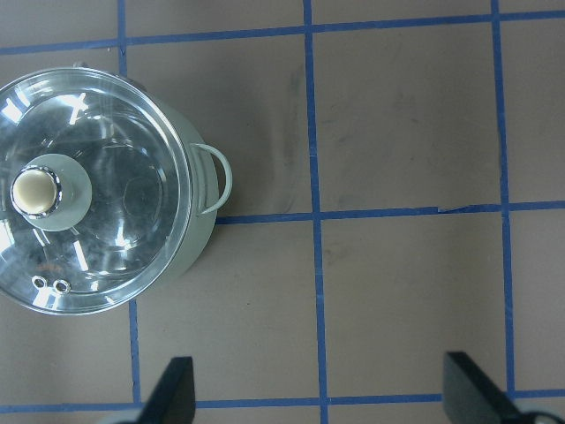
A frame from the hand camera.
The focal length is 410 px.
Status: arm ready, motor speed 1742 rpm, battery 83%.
Q1. What's the distance from my viewpoint to the surface at [123, 336]?
A1. about 53.3 cm

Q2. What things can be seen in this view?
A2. A pot with a clear lid, a surface marked with a grid of blue lines, and dark gripper tips at the bottom edge.

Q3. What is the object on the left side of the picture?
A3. It is a metal pot with a clear lid on it.

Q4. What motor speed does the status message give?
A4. The motor speed is 1742 rpm.

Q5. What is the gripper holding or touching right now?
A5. Nothing.

